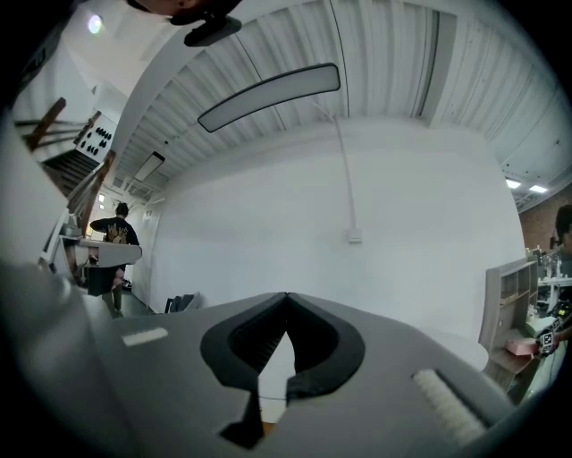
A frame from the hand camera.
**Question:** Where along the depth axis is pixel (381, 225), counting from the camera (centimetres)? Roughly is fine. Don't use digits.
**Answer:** seventy-seven centimetres

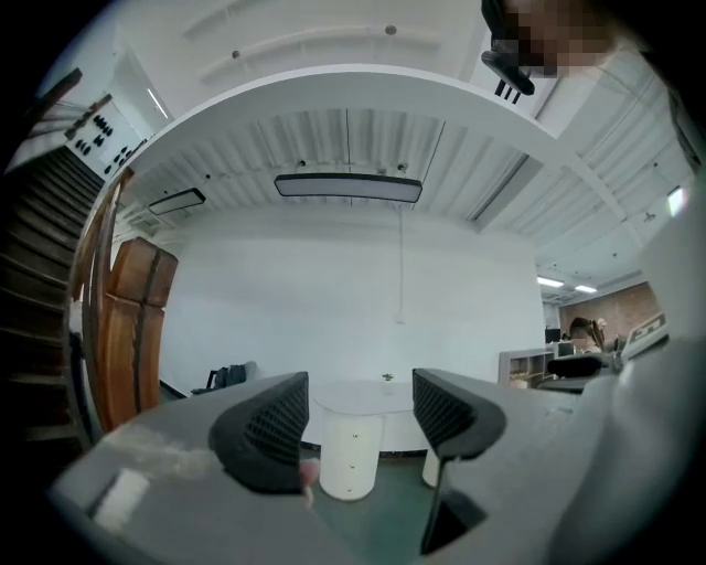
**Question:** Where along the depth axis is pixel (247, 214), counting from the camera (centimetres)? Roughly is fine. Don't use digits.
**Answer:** one hundred seventy-five centimetres

